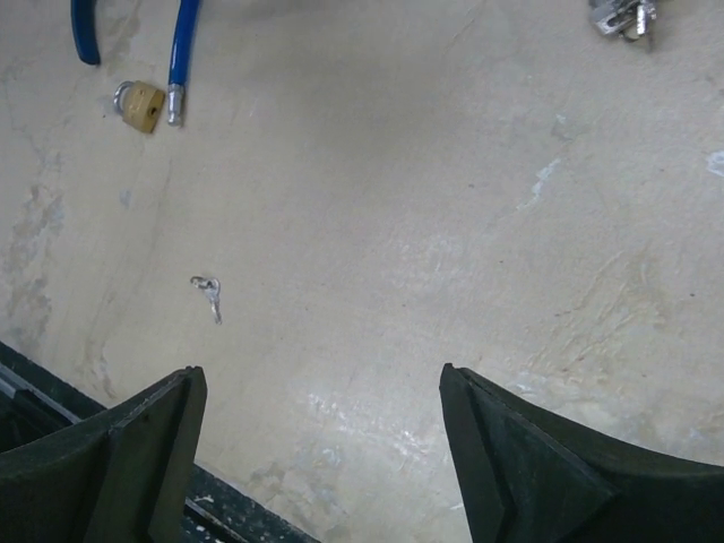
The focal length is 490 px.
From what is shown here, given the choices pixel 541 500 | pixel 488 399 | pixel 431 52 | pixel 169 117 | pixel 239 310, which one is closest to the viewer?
pixel 541 500

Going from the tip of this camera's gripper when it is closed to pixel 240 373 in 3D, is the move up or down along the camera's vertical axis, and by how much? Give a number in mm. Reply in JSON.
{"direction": "down", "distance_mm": 43}

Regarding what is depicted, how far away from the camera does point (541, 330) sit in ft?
0.803

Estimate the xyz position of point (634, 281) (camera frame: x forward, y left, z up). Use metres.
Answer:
(0.228, -0.122, -0.004)

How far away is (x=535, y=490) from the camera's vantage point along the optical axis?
8.3cm

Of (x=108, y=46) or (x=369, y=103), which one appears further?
(x=108, y=46)

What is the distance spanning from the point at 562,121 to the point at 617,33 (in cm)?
4.5

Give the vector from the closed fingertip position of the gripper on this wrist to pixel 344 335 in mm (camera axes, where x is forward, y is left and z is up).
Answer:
(150, -1, -11)

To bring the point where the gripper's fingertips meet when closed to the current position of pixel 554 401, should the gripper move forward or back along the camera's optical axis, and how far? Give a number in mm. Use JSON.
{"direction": "forward", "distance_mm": 92}

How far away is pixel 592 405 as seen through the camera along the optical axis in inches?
9.12

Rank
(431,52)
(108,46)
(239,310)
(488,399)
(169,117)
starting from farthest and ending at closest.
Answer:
(108,46) > (169,117) > (239,310) > (431,52) > (488,399)

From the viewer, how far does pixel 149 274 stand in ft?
1.272

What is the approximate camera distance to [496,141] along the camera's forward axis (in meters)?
0.262

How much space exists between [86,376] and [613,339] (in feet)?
1.354

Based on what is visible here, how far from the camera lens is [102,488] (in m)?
0.075

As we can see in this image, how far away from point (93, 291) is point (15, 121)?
0.250 metres

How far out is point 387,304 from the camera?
0.934ft

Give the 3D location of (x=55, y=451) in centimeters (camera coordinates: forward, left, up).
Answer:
(7.2, 4.7, -2.8)

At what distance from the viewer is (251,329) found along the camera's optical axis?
33.2cm

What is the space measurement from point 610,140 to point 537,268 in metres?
0.067

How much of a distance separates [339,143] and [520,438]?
24.9 cm

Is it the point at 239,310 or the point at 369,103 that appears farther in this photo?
the point at 239,310

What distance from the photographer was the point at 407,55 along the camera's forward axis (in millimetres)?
290

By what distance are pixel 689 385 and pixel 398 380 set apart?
0.135 metres

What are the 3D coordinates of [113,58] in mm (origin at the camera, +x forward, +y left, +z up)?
(433, 226, 194)

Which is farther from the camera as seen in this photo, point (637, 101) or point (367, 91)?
point (367, 91)

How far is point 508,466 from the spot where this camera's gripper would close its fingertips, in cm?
6.6
